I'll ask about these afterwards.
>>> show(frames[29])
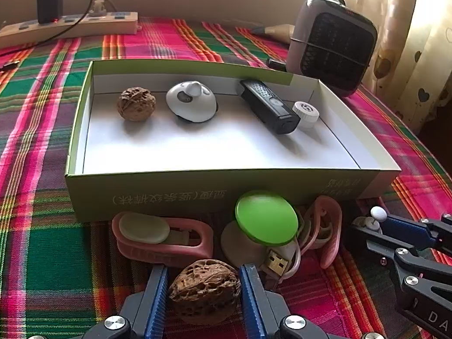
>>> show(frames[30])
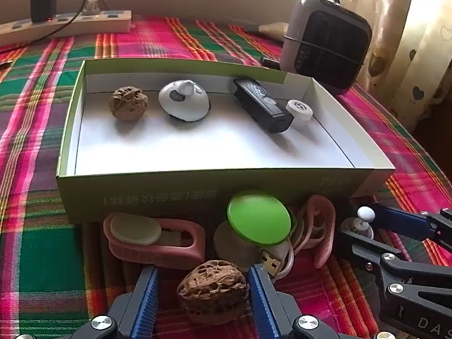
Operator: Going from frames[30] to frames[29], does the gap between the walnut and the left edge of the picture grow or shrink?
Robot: shrink
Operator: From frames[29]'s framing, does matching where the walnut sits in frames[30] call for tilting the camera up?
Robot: yes
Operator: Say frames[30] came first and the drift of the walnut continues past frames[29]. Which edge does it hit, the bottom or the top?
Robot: the top
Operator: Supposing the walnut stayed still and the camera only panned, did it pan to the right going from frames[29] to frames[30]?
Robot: no
